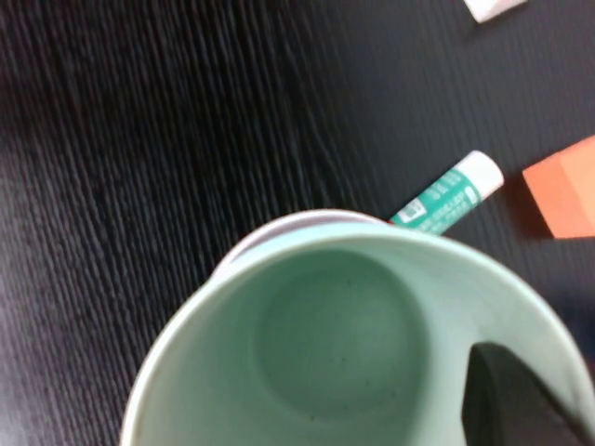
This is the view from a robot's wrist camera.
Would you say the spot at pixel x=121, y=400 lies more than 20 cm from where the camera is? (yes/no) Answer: yes
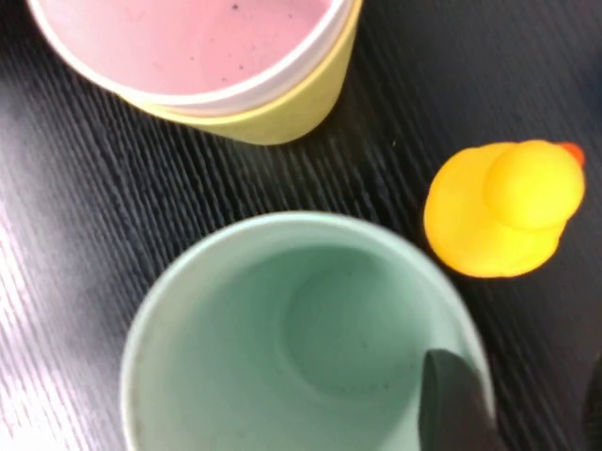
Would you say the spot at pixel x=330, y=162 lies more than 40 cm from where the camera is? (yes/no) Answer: no
